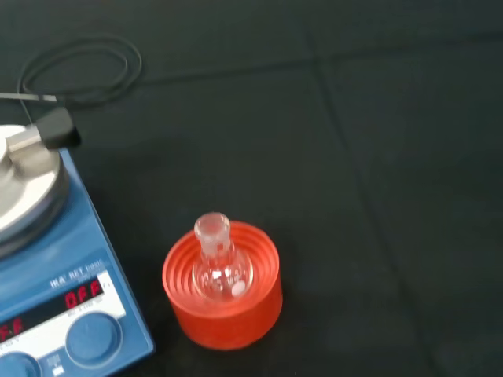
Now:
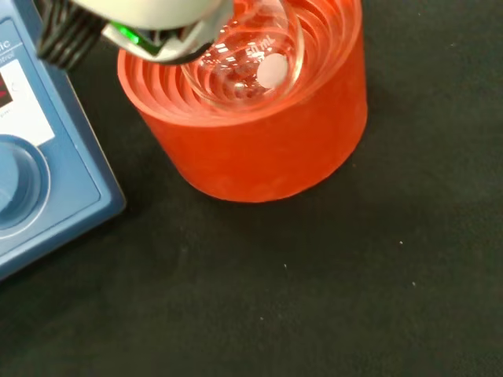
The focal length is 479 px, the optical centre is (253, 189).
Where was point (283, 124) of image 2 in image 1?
[243, 316]
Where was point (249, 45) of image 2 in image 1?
[227, 275]
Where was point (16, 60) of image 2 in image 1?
[106, 271]
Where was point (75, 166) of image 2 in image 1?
[136, 330]
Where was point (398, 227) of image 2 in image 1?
[295, 365]
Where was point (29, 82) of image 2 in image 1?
[113, 284]
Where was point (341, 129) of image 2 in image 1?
[269, 315]
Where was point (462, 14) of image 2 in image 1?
[330, 249]
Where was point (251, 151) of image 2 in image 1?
[227, 327]
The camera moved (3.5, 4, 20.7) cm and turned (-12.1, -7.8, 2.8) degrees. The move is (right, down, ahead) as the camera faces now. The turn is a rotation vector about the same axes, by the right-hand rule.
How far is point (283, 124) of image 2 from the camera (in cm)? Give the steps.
Match in image 1: (243, 316)
Lens distortion: small
Without the rotation = (243, 316) rotated by (12.1, 7.8, -2.8) degrees = (312, 211)
Shift in y = 211 − 124 = 87 px
Pixels from centre = 211 − 189 = 22 px
Depth = (focal length × move down − pixels from centre × move ahead) / shift = (479 × 4 − 22 × 20.7) / 87 = (1916 − 455.4) / 87 = 1460.6 / 87 = 16.8 cm
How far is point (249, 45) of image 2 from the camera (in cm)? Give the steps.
Match in image 1: (227, 275)
Lens distortion: small
Without the rotation = (227, 275) rotated by (12.1, 7.8, -2.8) degrees = (294, 172)
Shift in y = 172 − 45 = 127 px
Pixels from centre = 172 − 189 = -17 px
Depth = (focal length × move down − pixels from centre × move ahead) / shift = (479 × 4 − (-17) × 20.7) / 127 = (1916 − (-351.9)) / 127 = 2267.9 / 127 = 17.9 cm
